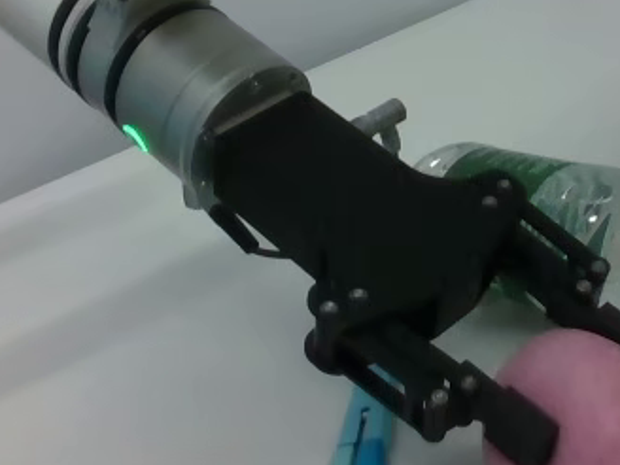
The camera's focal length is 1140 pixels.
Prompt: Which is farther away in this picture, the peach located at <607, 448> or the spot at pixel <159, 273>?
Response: The more distant is the spot at pixel <159, 273>.

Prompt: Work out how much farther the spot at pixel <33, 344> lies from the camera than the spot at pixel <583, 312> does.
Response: Approximately 0.234 metres.

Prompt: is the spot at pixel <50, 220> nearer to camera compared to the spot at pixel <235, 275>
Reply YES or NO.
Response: NO

